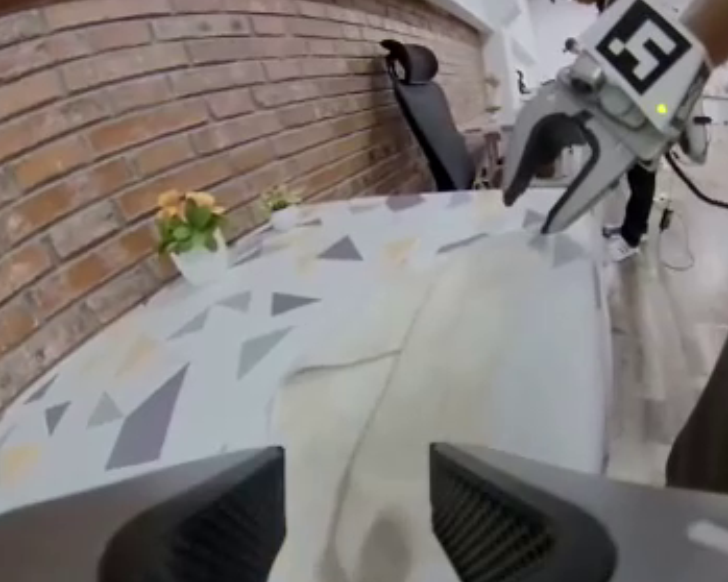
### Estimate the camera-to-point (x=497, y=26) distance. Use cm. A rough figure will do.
195 cm.

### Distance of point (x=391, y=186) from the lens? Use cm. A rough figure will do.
111 cm.

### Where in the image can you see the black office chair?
(x=428, y=111)

